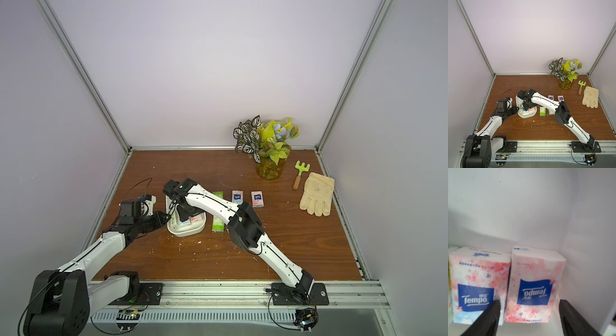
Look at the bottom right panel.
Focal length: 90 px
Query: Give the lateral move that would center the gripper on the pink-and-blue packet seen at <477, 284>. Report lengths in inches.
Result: Left 1.8 in.
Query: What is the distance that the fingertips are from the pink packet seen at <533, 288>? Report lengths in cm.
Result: 2.1 cm.
